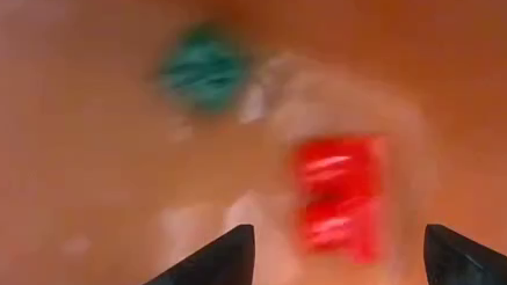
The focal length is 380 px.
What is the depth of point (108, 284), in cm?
18.8
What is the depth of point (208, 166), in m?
0.192
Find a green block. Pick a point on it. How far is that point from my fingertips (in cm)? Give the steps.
Where the fingertips would meet: at (343, 243), depth ≈ 11.0 cm
Green block: at (203, 64), depth ≈ 18.4 cm
Ahead = object depth − fingertip depth = 18.4 − 11.0 = 7.4 cm
Right of the fingertips ≈ -6.2 cm
Down from the fingertips ≈ -7.5 cm
Total distance = √(ahead² + right² + down²) = √(7.4² + (-6.2)² + (-7.5)²) = 12.2 cm
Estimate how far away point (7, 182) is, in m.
0.174
